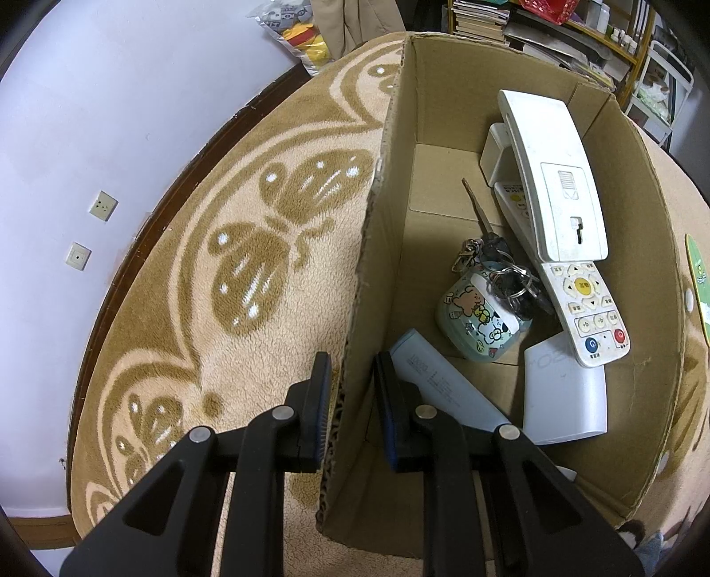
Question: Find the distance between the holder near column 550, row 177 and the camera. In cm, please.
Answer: 10.8 cm

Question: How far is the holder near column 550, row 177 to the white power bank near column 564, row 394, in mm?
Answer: 116 mm

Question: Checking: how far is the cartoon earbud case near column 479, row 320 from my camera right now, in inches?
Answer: 5.7 in

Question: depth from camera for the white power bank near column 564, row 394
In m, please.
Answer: 0.105 m

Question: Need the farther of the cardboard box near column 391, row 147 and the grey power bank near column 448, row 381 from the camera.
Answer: the grey power bank

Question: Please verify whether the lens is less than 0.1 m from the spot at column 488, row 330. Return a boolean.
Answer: false

